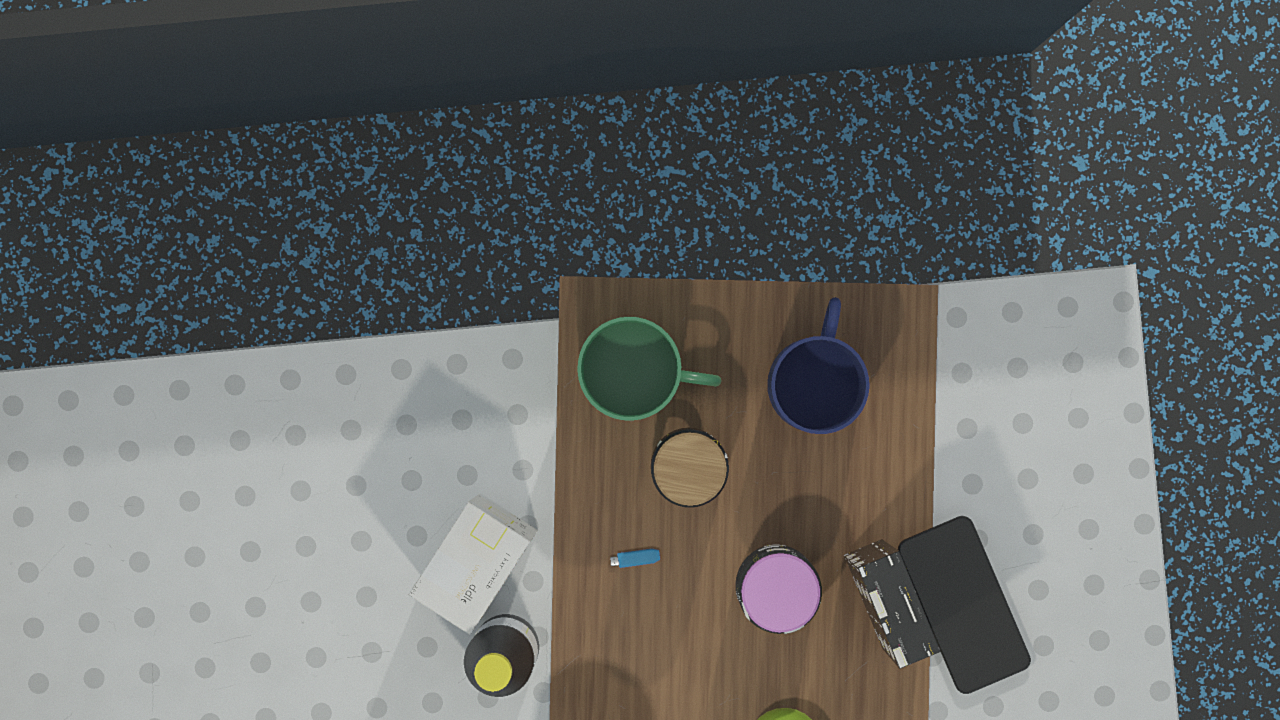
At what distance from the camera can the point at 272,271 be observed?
3261 millimetres

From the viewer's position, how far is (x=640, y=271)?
10.695 ft

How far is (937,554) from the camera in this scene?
262.9 centimetres

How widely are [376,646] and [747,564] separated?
351mm

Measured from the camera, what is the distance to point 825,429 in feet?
8.467

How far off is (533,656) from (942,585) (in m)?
0.386

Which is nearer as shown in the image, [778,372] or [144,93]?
[778,372]

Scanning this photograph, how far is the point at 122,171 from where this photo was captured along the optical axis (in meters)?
3.262

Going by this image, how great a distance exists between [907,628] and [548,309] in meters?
0.910

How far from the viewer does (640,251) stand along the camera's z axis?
3260 millimetres

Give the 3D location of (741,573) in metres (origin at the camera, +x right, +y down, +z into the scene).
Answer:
(0.089, 0.187, 2.564)

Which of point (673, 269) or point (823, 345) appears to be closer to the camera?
point (823, 345)

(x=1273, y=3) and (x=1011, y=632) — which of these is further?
(x=1273, y=3)

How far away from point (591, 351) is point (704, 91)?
2.297 feet

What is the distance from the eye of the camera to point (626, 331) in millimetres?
2635

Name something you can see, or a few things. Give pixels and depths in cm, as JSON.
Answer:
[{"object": "mug", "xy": [632, 369], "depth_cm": 263.5}, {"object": "box", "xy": [473, 562], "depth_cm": 246.1}]

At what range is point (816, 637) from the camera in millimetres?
2637

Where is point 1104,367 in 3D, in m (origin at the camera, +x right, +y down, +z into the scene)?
(0.420, 0.007, 2.641)
